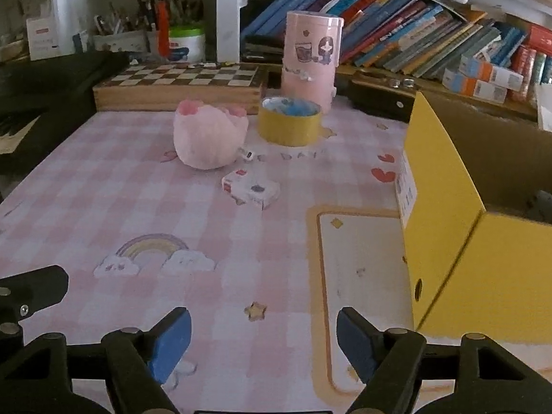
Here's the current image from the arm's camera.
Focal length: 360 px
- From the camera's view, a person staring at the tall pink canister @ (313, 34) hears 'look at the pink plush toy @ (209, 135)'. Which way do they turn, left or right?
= left
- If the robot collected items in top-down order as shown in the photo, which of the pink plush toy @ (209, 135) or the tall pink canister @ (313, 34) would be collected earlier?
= the tall pink canister
